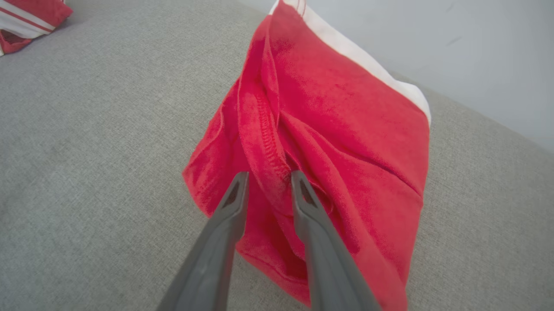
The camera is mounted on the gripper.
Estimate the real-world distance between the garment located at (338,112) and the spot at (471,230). About 14.0 centimeters.
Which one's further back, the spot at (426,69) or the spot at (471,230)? The spot at (426,69).
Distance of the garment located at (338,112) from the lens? About 14.2 centimeters.
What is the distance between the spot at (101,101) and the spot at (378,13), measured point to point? About 40.8 centimeters.
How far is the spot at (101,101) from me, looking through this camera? About 19.6 centimeters.
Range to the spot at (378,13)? About 33.7 centimeters.
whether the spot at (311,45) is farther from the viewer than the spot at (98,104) No.
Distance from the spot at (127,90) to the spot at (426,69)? About 44.2 centimeters.
